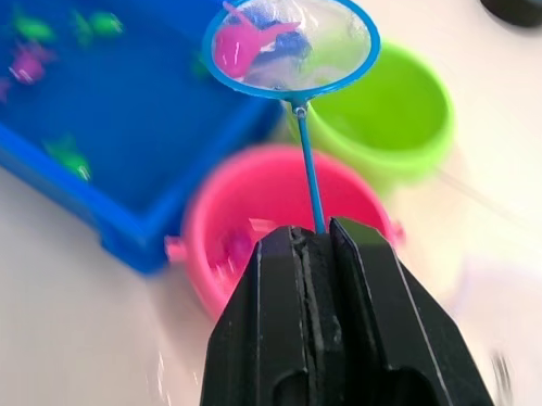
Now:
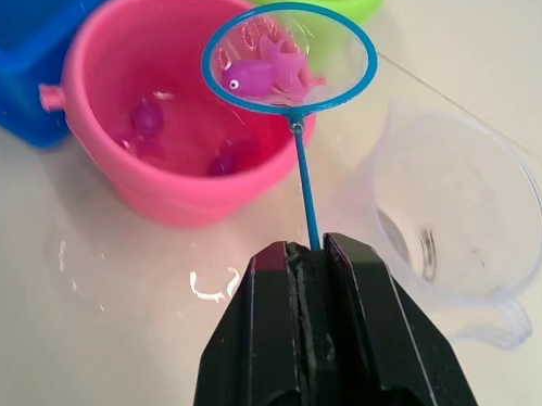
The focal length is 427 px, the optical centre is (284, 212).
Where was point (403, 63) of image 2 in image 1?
[465, 180]
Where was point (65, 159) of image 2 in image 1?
[165, 284]
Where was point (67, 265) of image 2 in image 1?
[165, 383]
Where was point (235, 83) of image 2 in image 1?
hidden
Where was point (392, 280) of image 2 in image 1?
on the gripper
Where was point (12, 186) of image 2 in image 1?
[121, 309]
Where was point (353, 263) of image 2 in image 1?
on the gripper
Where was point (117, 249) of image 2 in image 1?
hidden
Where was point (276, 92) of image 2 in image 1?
hidden
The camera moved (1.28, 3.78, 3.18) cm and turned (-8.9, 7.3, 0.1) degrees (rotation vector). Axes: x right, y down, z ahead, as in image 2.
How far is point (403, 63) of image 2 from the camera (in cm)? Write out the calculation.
Match in image 1: (465, 180)
Lens distortion: small
Corrected for the turn = (465, 180) rotated by (8.9, -7.3, -0.1) degrees = (407, 115)
Disparity in y = 115 - 63 = 52 px
Pixels from centre = 115 - 212 = -97 px
Depth = (focal length · move down - pixels from centre · move ahead) / disparity = (427 · 3.78 - (-97) · 3.18) / 52 = (1614.06 - (-308.46)) / 52 = 1922.52 / 52 = 37.0 cm
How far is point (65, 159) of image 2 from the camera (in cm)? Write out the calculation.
Match in image 1: (165, 284)
Lens distortion: small
Corrected for the turn = (165, 284) rotated by (8.9, -7.3, -0.1) degrees = (106, 219)
Disparity in y = 219 - 159 = 60 px
Pixels from centre = 219 - 212 = 7 px
Depth = (focal length · move down - pixels from centre · move ahead) / disparity = (427 · 3.78 - 7 · 3.18) / 60 = (1614.06 - 22.26) / 60 = 1591.8 / 60 = 26.5 cm
